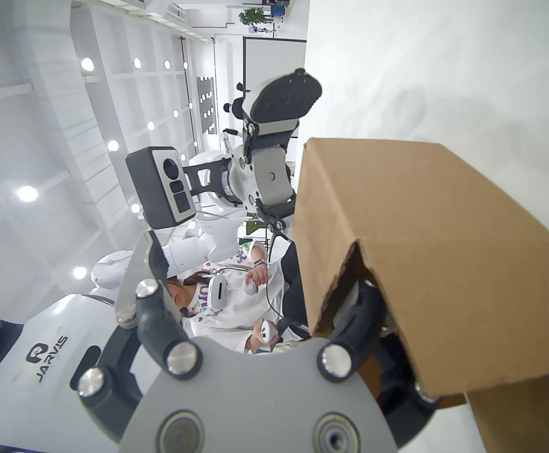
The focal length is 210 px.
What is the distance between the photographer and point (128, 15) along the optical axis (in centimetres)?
366.2

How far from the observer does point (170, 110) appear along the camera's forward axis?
5337 mm

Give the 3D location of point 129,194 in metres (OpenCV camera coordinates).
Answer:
(-3.181, -0.387, 4.417)

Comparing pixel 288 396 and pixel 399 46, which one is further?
pixel 399 46

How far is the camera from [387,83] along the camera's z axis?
0.167 meters

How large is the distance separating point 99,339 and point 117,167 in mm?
5000

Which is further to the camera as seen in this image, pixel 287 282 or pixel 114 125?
pixel 114 125

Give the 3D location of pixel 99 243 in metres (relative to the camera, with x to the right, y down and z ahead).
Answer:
(-3.433, 0.620, 3.851)

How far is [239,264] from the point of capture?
95.3 centimetres

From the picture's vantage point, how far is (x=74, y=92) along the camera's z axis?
326.3 cm

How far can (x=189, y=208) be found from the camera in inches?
7.38

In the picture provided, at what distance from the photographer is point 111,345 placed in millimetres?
69

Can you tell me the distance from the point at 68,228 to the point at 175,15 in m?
4.850

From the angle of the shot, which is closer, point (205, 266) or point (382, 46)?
point (382, 46)

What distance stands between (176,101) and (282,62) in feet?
17.836

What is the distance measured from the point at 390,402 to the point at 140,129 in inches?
225.00

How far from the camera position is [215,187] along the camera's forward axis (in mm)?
248

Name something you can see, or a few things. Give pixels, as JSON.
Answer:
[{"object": "carton", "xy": [420, 258]}]
